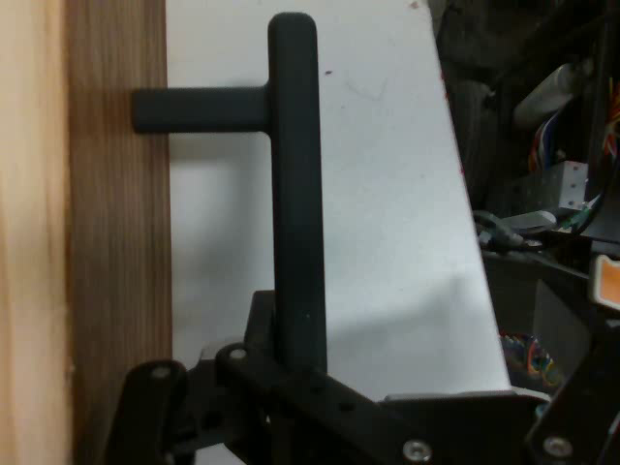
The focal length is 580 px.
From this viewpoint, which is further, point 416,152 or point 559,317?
point 416,152

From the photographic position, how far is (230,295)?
0.774ft

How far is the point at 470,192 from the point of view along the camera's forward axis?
2.104 feet

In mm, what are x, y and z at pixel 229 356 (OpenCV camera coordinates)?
(-18, 28, 132)

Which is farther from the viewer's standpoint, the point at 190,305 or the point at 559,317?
the point at 190,305

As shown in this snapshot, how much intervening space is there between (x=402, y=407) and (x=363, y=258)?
4.92 inches

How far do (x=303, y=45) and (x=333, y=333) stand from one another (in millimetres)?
119

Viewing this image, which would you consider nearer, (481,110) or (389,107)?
(389,107)

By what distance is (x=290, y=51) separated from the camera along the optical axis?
161 millimetres

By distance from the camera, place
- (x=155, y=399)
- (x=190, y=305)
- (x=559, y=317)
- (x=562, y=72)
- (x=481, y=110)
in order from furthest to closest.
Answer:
1. (x=481, y=110)
2. (x=562, y=72)
3. (x=190, y=305)
4. (x=559, y=317)
5. (x=155, y=399)

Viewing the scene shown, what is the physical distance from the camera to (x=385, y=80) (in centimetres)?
24.1

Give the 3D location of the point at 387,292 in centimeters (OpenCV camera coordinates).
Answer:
(3.1, 2.4, 23.7)

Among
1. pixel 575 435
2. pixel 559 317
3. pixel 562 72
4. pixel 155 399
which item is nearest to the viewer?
pixel 575 435

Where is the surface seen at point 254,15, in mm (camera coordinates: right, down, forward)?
(-23, -89, 242)

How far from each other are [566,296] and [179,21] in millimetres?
179

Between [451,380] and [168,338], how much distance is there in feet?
0.370

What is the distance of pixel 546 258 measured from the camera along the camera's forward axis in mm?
636

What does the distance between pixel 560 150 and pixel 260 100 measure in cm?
50.8

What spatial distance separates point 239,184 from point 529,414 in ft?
0.508

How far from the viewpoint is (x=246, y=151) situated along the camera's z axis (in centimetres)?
23.9

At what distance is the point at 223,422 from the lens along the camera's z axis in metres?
0.129

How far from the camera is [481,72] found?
2.182ft

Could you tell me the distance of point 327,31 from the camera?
24.2 cm
